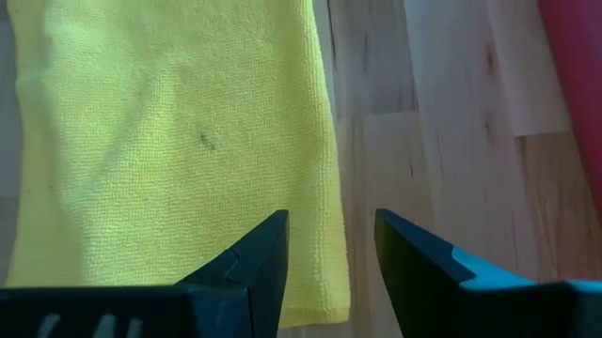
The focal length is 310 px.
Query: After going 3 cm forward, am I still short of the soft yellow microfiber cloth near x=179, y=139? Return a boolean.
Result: true
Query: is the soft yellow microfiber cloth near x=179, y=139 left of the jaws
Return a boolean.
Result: true
